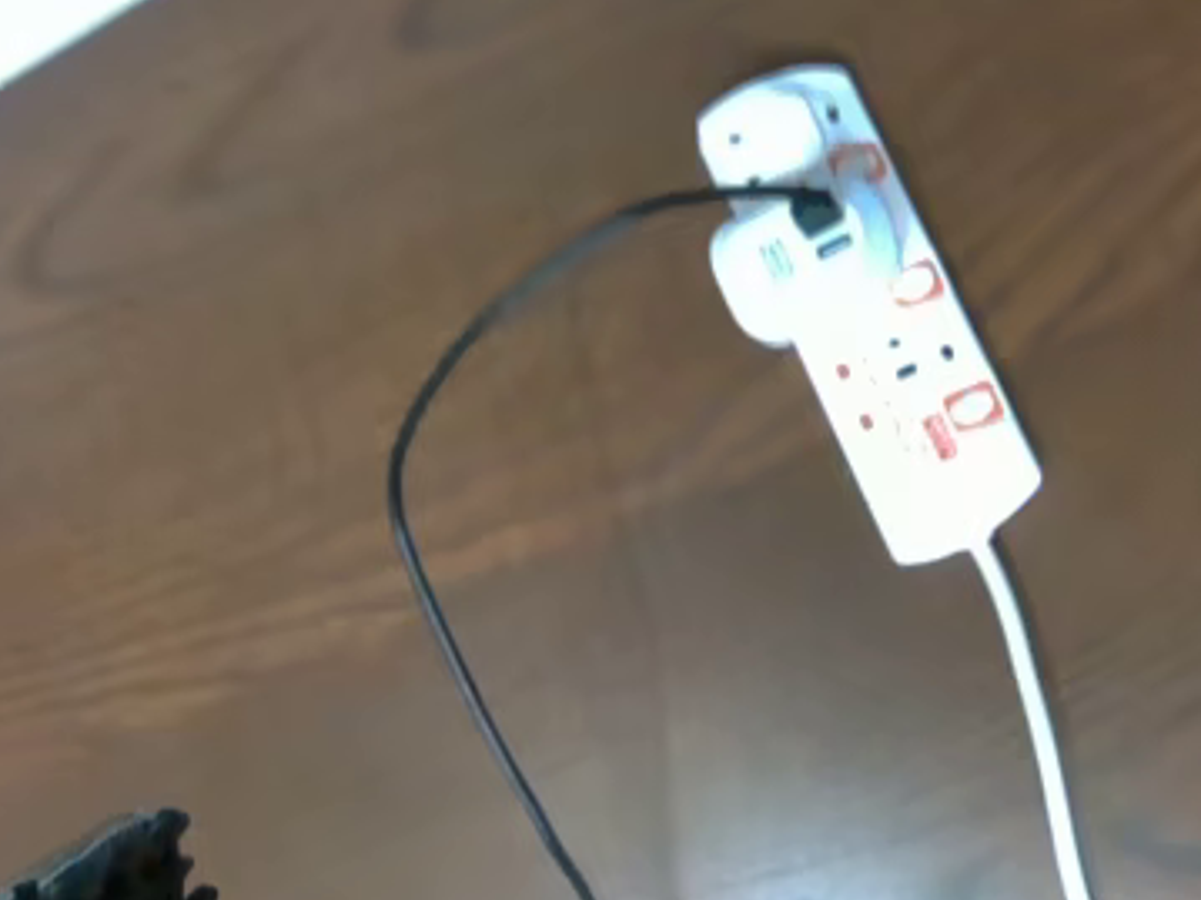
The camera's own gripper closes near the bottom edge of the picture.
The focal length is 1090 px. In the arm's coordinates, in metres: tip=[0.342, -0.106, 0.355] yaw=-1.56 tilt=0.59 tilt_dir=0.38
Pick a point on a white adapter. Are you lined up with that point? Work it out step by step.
White adapter: pixel (841, 292)
Spot straight below the gripper: (895, 658)
Error right in the image ≈ -0.016 m
Error up in the image ≈ 0.136 m
Image right, in the arm's axes = (cos(yaw), sin(yaw)) = (cos(-1.56), sin(-1.56)) = (0.011, -1.000)
Image up, in the arm's axes = (-sin(yaw), cos(yaw)) = (1.000, 0.011)
Move = error right × image right + error up × image up = -0.016 × (0.011, -1.000) + 0.136 × (1.000, 0.011) = (0.136, 0.017) m
New position = tip + move = (0.342, -0.106) + (0.136, 0.017) = (0.478, -0.089) m
Distance to move = √(0.136² + 0.017²) = 0.137 m
Lined up (within 0.02 m)? 0.137 ≥ 0.02, so no
